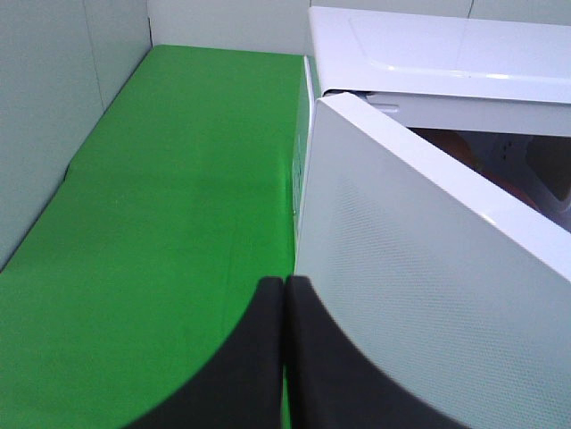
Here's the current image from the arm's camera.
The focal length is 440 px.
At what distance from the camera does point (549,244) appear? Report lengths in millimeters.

216 millimeters

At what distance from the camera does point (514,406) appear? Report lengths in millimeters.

246 millimeters

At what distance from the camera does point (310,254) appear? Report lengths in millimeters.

412 millimeters

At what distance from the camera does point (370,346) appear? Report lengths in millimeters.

362 millimeters

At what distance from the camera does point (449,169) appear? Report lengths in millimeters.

261 millimeters

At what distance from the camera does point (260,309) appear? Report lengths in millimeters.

97 millimeters

